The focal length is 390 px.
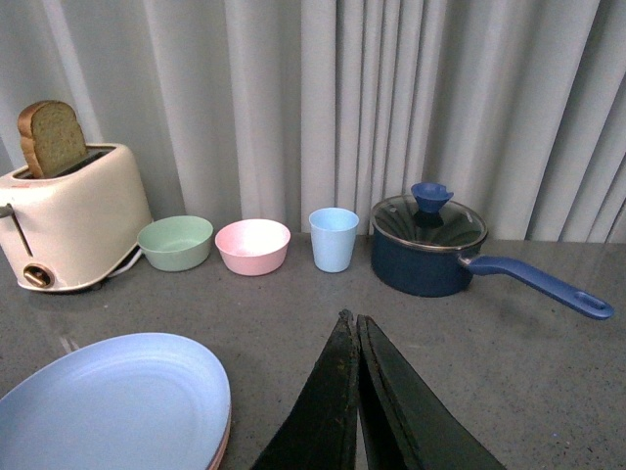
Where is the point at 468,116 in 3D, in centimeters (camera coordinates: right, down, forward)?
(24.3, -19.5, 61.0)

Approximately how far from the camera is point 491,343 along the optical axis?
0.48 meters

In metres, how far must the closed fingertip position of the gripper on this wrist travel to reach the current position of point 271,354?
0.38

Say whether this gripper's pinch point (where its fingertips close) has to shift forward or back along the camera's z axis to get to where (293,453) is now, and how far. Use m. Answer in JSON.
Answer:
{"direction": "back", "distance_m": 0.043}

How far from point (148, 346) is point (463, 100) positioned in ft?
1.85

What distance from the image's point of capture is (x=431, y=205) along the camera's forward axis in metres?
0.55

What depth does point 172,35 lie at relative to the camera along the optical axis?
555mm

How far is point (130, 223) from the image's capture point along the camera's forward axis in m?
0.62

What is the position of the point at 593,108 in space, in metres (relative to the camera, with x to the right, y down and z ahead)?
(0.422, -0.199, 0.582)

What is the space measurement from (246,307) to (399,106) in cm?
36.9

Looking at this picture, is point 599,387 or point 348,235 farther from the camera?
point 348,235

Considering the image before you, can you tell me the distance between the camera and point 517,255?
2.190 ft

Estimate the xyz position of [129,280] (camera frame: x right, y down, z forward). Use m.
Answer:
(-0.275, 0.061, 0.580)

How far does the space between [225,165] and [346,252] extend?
27.4 cm

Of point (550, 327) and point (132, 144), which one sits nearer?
point (550, 327)

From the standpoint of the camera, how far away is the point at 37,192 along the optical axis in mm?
471

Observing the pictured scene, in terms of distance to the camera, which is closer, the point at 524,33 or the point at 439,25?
the point at 439,25

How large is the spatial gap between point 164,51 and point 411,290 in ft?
1.62

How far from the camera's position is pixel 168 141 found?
0.67 m

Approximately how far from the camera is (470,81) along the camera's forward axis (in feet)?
1.92

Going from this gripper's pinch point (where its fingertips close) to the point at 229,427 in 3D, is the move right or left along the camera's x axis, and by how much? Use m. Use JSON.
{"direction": "left", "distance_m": 0.083}

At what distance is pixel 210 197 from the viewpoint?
70.7cm

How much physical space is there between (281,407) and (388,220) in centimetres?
30.2

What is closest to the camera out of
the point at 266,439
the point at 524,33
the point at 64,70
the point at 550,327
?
the point at 266,439

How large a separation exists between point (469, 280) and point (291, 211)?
33.0cm

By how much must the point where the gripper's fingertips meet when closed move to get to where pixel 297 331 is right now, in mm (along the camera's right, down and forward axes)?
(-28, 93, 392)

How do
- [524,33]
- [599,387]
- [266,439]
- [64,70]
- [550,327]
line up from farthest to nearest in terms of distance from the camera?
1. [64,70]
2. [524,33]
3. [550,327]
4. [599,387]
5. [266,439]
